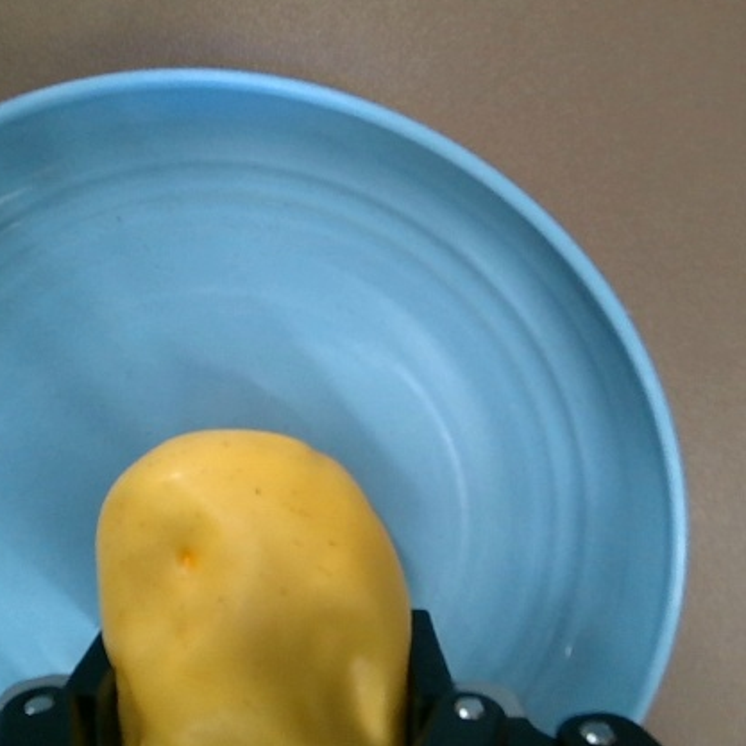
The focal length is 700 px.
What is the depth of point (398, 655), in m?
0.122
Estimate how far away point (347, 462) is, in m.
0.155
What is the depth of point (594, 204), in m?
0.149
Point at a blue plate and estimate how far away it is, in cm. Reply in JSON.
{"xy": [117, 263], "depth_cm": 14.5}
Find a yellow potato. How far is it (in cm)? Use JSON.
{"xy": [256, 601], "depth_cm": 11.3}
